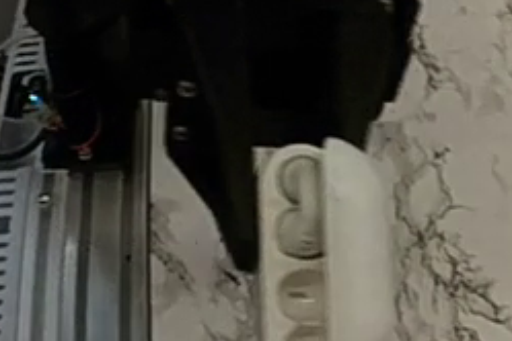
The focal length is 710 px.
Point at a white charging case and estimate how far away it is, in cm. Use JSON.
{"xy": [330, 305], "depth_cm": 17.0}
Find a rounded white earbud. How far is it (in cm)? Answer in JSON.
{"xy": [299, 177], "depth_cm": 19.1}
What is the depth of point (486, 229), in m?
0.504
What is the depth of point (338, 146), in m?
0.183
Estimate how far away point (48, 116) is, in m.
0.489
